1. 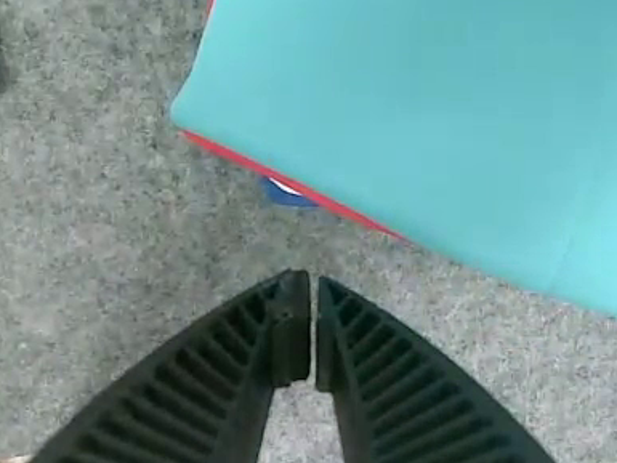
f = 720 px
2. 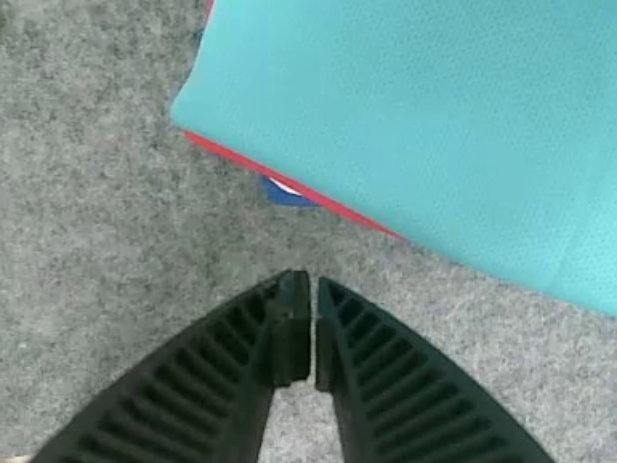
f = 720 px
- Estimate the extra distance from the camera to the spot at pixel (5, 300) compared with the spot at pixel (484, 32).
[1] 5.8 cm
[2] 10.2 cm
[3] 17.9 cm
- [2]
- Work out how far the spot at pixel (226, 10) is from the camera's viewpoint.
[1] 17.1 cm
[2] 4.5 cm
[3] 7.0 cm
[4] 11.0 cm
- [1]
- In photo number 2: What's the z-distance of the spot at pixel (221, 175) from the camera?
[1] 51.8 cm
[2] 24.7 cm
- [2]
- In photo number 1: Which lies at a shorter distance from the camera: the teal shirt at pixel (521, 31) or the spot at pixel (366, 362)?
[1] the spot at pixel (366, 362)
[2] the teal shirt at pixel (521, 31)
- [1]
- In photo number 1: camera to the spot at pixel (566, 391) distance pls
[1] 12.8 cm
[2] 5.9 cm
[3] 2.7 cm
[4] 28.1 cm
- [4]
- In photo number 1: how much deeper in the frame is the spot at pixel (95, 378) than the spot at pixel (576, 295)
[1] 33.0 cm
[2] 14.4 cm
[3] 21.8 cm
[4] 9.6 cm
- [4]
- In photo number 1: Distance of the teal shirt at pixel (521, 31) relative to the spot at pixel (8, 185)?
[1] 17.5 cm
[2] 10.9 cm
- [1]
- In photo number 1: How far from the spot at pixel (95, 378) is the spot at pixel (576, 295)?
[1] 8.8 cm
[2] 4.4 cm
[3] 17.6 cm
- [3]
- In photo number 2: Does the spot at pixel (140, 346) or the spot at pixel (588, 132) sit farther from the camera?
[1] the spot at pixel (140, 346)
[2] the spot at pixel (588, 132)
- [1]
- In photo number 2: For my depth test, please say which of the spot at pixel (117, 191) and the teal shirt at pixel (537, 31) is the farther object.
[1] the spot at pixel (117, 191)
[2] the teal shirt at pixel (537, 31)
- [1]
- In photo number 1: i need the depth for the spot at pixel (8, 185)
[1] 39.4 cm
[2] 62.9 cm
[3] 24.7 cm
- [3]
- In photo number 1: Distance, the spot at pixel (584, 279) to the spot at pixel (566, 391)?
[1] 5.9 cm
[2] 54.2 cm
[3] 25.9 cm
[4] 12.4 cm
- [4]
